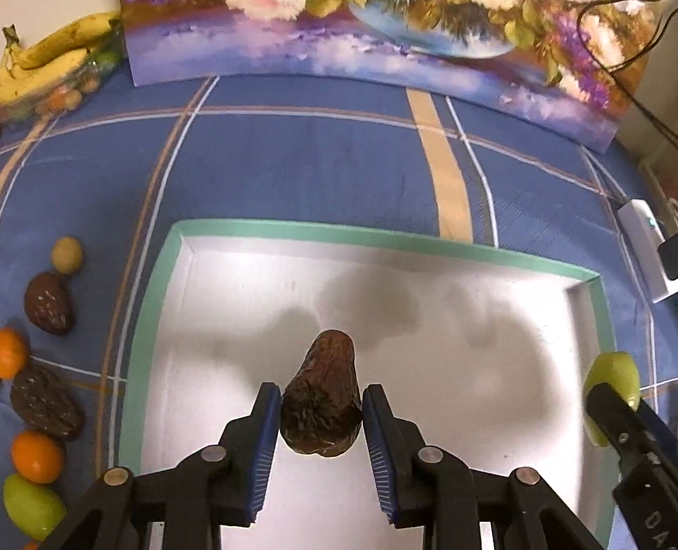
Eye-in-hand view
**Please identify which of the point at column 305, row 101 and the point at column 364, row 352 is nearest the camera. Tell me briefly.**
The point at column 364, row 352 is closer.

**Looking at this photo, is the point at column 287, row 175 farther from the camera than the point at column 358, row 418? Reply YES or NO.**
YES

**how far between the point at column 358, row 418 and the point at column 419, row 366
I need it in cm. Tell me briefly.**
Straight line: 7.3cm.

